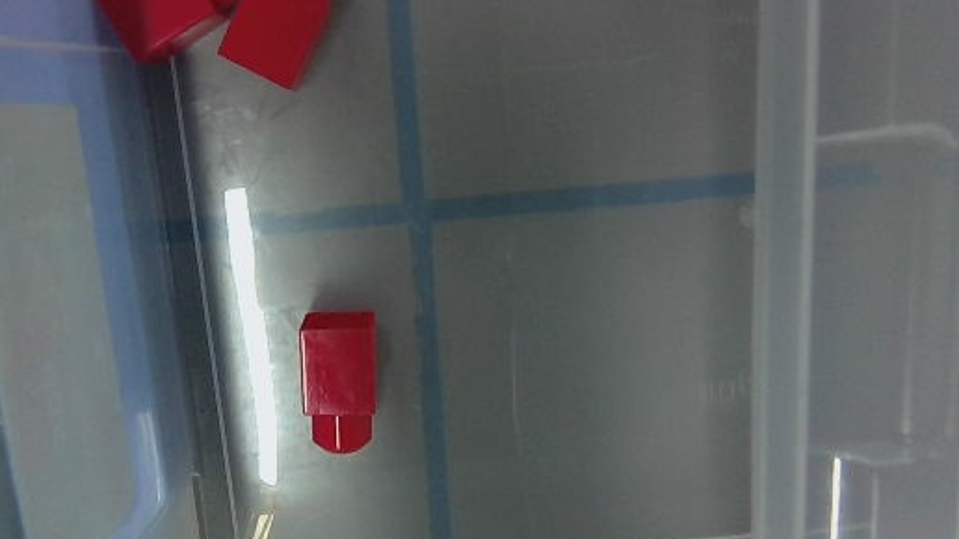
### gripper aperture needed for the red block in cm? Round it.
Roughly 3 centimetres

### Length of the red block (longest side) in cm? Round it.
Roughly 6 centimetres

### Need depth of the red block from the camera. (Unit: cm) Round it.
Roughly 38 centimetres

